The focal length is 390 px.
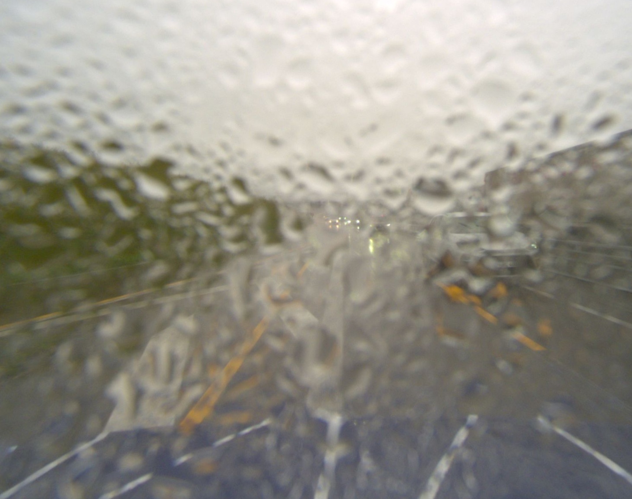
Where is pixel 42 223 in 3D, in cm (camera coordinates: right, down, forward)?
(-1224, -125, 1856)

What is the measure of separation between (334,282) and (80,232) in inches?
595

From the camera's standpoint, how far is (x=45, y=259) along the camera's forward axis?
1668cm

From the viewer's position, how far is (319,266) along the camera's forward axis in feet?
44.4

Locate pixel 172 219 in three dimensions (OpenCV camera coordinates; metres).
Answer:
(-10.05, -2.18, 28.45)

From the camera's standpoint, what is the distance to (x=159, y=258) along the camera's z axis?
1807 cm

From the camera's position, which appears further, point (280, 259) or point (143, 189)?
point (143, 189)

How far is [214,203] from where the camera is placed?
134 feet

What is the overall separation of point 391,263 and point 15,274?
38.9ft

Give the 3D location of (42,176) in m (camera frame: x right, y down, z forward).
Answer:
(-15.02, -4.12, 22.48)

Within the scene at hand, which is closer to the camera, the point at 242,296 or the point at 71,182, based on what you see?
the point at 242,296

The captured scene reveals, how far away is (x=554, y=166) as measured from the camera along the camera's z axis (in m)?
15.7

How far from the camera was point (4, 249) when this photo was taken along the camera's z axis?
1588cm

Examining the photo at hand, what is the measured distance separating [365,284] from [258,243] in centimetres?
2185

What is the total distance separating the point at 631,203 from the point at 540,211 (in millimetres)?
5631

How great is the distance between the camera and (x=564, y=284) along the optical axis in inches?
342

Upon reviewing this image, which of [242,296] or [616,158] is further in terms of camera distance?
[616,158]

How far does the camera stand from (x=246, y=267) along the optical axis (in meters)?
14.2

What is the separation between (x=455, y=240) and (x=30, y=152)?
2528cm

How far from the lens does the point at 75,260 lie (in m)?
17.7

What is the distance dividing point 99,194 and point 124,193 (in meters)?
3.08

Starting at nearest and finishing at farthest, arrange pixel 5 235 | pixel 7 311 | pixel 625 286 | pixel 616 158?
pixel 625 286 → pixel 7 311 → pixel 616 158 → pixel 5 235

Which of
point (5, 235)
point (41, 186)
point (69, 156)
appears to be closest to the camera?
point (5, 235)
